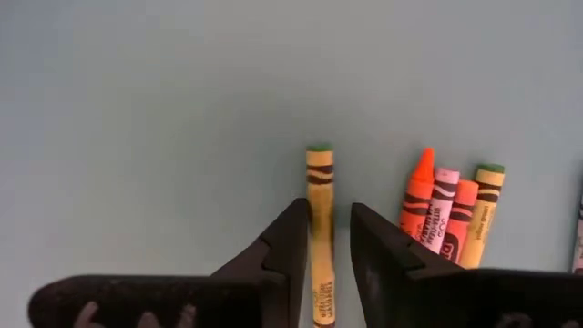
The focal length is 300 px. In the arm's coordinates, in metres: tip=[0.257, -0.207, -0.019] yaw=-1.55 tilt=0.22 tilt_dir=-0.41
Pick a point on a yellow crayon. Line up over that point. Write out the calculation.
Yellow crayon: at (320, 186)
Going straight down, the gripper lands at: (324, 216)
Gap right in the picture ≈ -0.004 m
Gap up in the picture ≈ 0.014 m
Picture right, in the arm's axes = (cos(yaw), sin(yaw)) = (cos(-1.55), sin(-1.55)) = (0.021, -1.000)
Picture up, in the arm's axes = (-sin(yaw), cos(yaw)) = (1.000, 0.021)
Move = gap right × picture right + gap up × picture up = -0.004 × (0.021, -1.000) + 0.014 × (1.000, 0.021) = (0.014, 0.004) m
Target = tip + move = (0.257, -0.207) + (0.014, 0.004) = (0.271, -0.203) m
Length of the move = √(0.014² + 0.004²) = 0.015 m
Lined up before the move (within 0.02 m)? 0.015 < 0.02, so yes
